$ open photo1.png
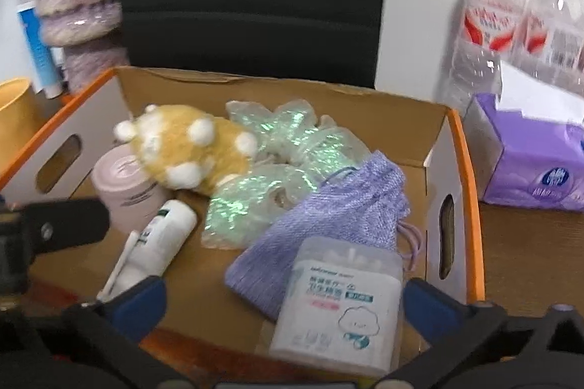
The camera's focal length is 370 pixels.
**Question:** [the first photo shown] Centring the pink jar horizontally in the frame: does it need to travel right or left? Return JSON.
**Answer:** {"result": "right"}

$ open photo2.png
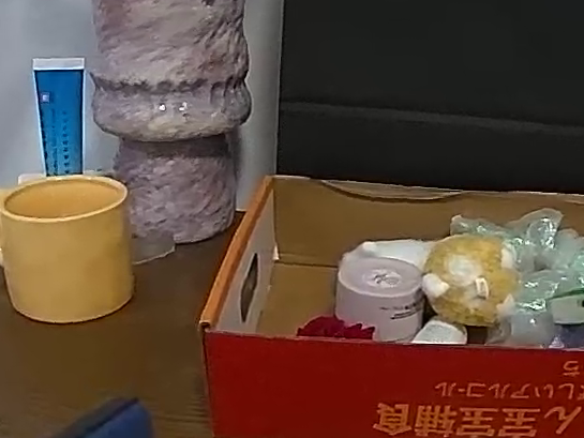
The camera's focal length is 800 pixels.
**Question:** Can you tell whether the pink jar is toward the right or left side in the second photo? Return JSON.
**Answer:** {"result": "right"}

